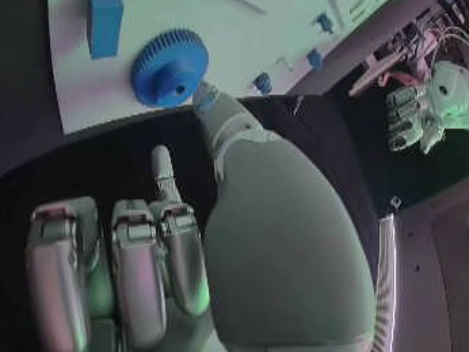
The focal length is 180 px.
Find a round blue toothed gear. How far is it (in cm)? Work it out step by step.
Pixel: (172, 64)
Opposite edges: (139, 99), (199, 39)
Span in pixels = sqrt((199 - 139)^2 + (99 - 39)^2) = 85 px
Actual span ≈ 5.5 cm
Depth = focal length * actual span / span in pixels = 180 * 5.5 / 85 = 11.6 cm
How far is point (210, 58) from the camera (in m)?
0.147
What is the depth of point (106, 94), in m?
0.113
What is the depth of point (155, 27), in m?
0.091
